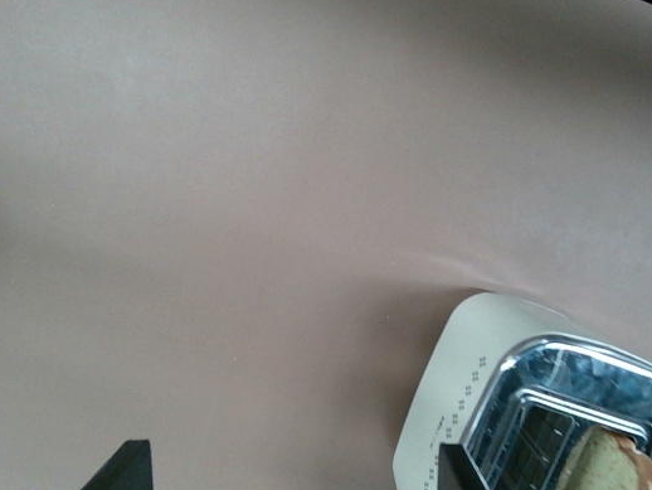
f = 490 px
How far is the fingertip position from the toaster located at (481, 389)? 0.244 m
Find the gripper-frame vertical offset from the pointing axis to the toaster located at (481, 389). 0.051 m down
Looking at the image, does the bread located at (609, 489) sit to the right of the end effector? yep
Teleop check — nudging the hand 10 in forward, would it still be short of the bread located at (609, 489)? nope
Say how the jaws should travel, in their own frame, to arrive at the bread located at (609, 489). 0.214 m right, 0.116 m down, 0.172 m forward
